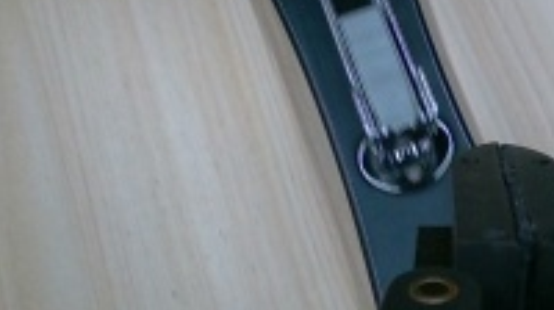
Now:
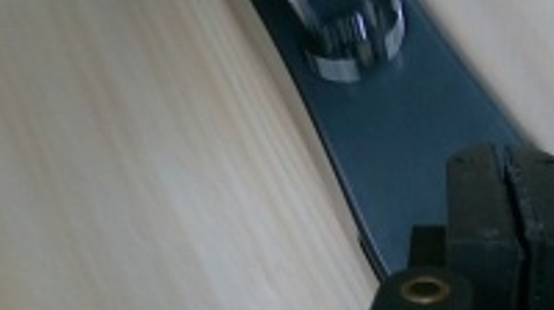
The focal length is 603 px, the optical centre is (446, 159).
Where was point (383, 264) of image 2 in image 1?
out of view
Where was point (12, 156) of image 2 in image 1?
[64, 200]
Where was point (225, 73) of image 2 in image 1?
[277, 161]
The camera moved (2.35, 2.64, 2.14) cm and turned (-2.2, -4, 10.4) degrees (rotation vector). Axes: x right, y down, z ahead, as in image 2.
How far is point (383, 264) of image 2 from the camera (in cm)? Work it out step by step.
In image 1: out of view, so can't triangulate
Estimated depth ~ 13.8 cm
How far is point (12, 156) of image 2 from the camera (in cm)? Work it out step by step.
In image 1: (64, 200)
Lens distortion: small
Corrected for the turn = (64, 200) rotated by (2.2, 4, -10.4) degrees = (133, 237)
Shift in x = 133 - 12 = 121 px
Pixels from centre = 133 - 446 = -313 px
Depth = (focal length * move right - pixels from centre * move ahead) / shift = (603 * 2.35 - (-313) * 2.14) / 121 = (1417.05 - (-669.82)) / 121 = 2086.87 / 121 = 17.2 cm
